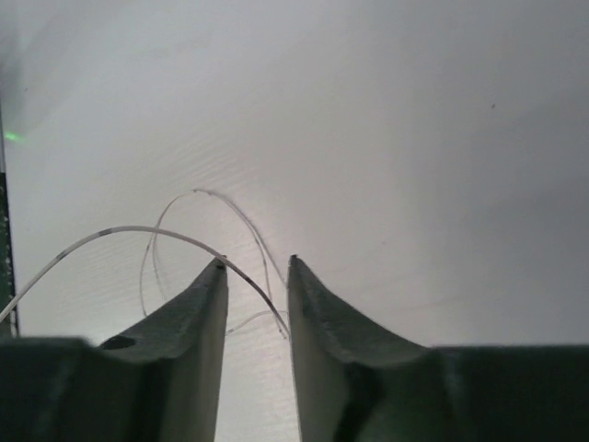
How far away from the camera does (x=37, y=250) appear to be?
34.4 cm

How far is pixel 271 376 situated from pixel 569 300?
147mm

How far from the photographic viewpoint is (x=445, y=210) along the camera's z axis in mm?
191

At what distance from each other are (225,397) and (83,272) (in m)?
0.163

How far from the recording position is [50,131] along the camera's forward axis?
0.351m

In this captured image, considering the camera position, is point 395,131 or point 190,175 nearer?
point 395,131

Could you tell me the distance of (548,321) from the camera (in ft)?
0.555

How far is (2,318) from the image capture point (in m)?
0.356

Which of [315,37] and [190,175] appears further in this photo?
[190,175]

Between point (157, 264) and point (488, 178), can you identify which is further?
point (157, 264)

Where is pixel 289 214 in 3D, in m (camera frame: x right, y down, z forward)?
(-0.003, -0.004, 0.228)

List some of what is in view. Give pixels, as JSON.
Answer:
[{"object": "cable", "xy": [135, 229]}]

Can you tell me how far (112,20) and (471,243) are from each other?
1.066 feet

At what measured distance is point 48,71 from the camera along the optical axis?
1.186 feet

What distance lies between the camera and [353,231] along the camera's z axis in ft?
0.689

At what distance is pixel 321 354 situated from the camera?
0.079 m

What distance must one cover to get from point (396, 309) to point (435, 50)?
12.8cm

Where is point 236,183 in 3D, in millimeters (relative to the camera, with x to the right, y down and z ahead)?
(-37, -23, 247)
